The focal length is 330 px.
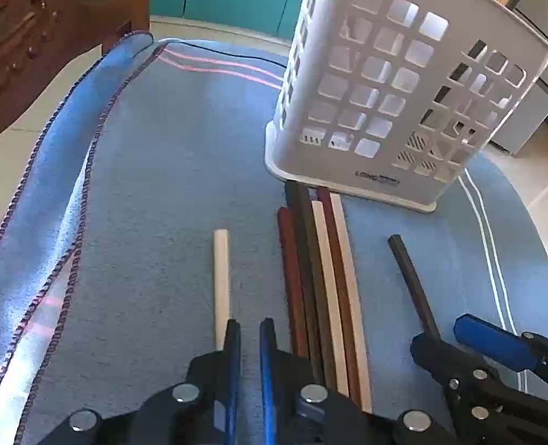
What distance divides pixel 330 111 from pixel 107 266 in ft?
0.453

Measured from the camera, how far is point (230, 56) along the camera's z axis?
27.4cm

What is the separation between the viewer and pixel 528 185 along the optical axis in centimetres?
149.6

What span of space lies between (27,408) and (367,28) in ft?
0.726

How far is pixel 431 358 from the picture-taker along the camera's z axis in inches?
5.50

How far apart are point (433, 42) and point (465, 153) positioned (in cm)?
8.4

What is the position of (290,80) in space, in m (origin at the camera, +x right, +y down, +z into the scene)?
(0.010, -0.082, 0.179)

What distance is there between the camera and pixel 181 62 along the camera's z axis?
0.799ft

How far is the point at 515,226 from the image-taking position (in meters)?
0.253

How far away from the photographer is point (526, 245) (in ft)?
0.791

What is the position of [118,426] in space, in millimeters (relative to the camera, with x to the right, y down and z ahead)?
(-36, 48, 60)

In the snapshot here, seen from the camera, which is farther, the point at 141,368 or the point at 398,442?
the point at 141,368

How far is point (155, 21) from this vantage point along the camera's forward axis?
1249mm

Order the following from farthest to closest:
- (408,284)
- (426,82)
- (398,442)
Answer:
(408,284) > (426,82) > (398,442)

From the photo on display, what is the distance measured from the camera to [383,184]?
214 millimetres

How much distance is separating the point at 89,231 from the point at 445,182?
0.224m

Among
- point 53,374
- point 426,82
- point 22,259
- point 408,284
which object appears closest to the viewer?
point 53,374

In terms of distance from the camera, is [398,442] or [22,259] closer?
[398,442]

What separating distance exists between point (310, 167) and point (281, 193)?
26 millimetres

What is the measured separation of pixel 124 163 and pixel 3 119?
7.8 cm

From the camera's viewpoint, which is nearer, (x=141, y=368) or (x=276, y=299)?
(x=141, y=368)

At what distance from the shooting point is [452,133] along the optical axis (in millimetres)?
176

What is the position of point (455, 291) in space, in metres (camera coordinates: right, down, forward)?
(0.121, 0.043, 0.192)
